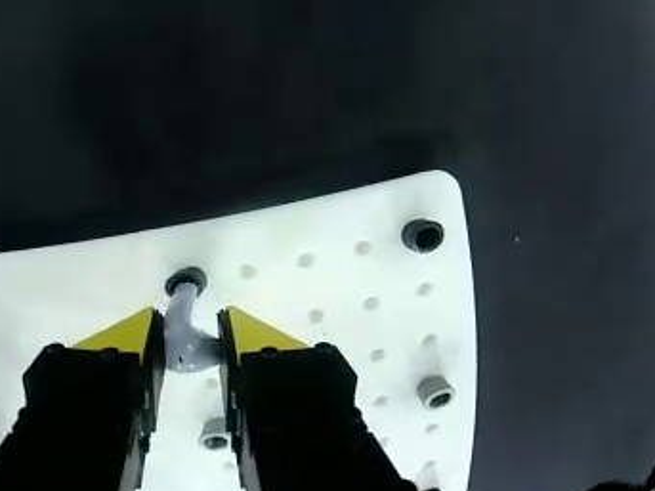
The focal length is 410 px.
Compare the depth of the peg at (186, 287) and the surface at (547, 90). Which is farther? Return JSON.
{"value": "surface at (547, 90)"}
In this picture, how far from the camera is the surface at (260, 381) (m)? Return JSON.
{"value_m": 0.085}
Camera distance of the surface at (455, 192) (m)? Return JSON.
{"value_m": 0.139}
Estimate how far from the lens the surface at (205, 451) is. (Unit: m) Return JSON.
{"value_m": 0.140}
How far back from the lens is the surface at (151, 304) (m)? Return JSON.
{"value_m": 0.131}
